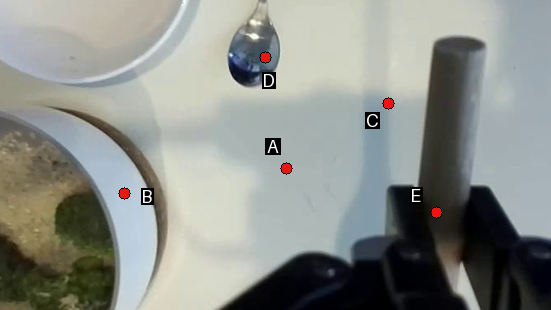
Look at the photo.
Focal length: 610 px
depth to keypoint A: 49 cm
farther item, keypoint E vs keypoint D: keypoint D
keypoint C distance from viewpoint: 48 cm
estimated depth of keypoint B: 41 cm
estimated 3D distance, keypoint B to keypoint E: 30 cm
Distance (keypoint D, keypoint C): 10 cm
